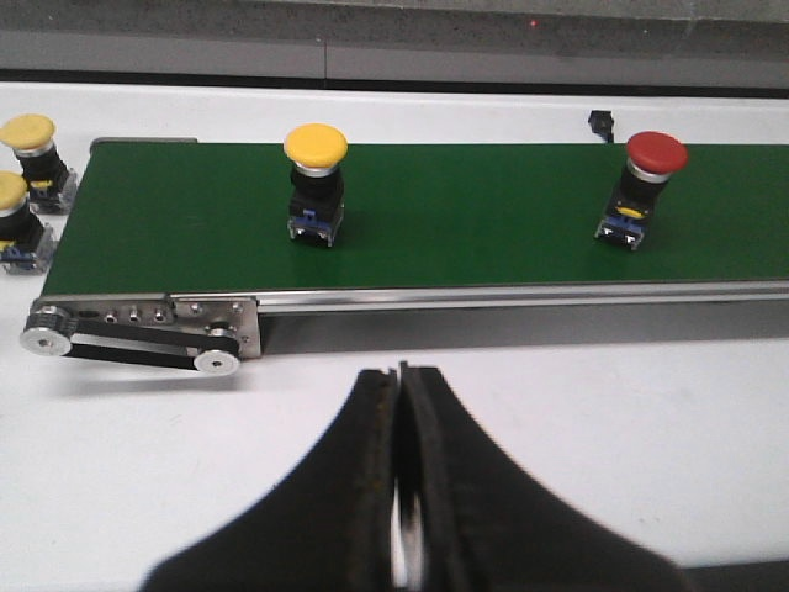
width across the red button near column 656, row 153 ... 0.04 metres
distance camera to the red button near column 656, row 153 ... 0.38 metres
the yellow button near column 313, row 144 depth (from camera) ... 0.36 metres
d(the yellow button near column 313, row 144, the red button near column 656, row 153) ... 0.21 metres
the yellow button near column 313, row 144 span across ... 0.04 metres
